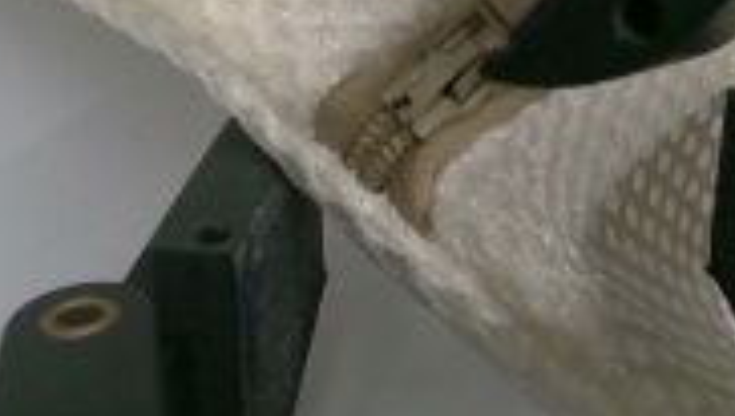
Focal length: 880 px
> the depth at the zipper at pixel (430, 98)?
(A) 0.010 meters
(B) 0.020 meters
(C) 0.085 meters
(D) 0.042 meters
C
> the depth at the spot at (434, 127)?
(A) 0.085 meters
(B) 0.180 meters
A
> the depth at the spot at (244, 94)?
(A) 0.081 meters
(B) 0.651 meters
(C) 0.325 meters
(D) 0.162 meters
A
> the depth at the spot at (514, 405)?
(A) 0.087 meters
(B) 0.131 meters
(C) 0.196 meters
B
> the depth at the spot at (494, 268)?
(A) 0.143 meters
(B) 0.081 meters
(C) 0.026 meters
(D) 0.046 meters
B
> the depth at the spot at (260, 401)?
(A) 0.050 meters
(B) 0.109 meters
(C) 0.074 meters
C
